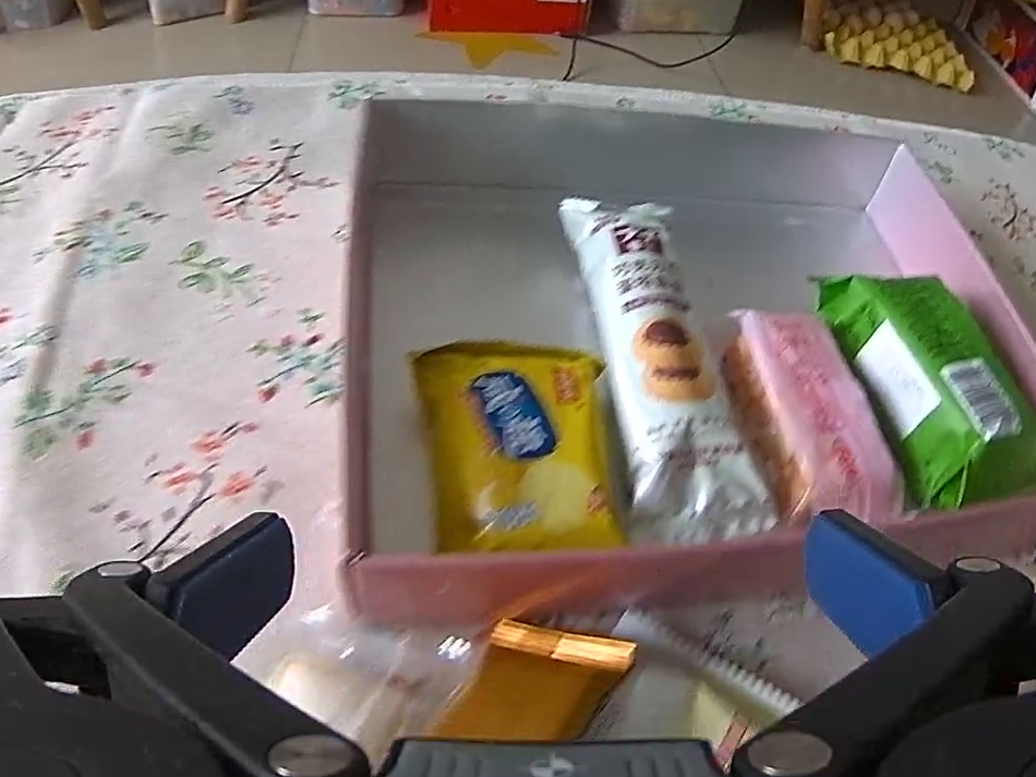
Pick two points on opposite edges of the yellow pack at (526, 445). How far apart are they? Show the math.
Physical span ≈ 4.2 cm
Edges: (432, 457), (602, 436)
Span in the image = √((602 − 432)² + (457 − 436)²) = 171 px
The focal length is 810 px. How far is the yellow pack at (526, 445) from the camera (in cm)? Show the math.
Distance = focal length × physical span ÷ span in the image = 810 × 4.2 ÷ 171 = 19.9 cm
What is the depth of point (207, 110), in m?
0.296
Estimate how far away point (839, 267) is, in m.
0.292
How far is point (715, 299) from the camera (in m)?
0.268
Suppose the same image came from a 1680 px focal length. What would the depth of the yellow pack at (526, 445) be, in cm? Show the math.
Distance = focal length × physical span ÷ span in the image = 1680 × 4.2 ÷ 171 = 41.3 cm
